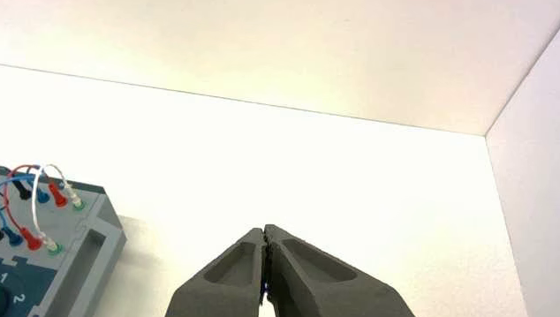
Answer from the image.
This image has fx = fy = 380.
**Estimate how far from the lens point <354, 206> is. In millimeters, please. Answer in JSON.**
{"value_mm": 543}

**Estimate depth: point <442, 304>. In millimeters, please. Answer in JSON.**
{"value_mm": 461}

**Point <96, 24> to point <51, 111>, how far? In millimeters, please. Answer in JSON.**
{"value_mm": 170}

